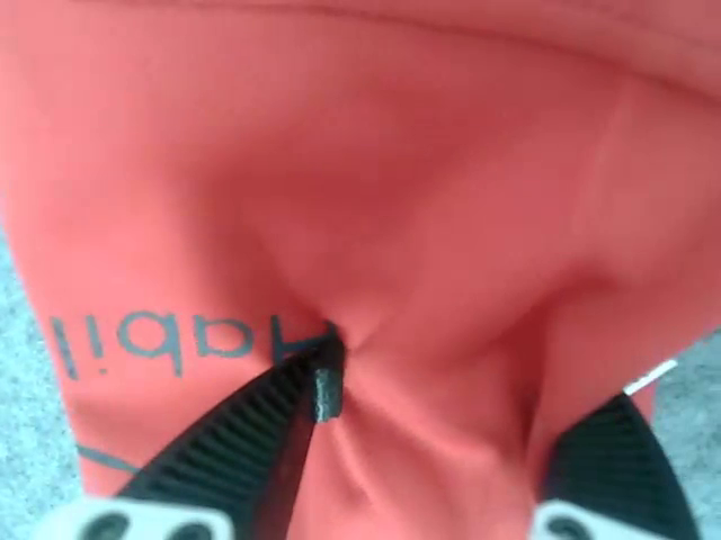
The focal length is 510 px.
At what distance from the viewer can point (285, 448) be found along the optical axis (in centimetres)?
9.6

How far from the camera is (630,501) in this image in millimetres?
80

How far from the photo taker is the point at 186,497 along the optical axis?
0.08m

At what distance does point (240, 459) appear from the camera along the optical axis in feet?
0.30

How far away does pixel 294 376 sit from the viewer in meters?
0.11

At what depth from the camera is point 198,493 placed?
0.08m

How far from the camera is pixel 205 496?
0.272 ft

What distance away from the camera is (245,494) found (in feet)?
0.28

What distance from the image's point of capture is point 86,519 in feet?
0.24
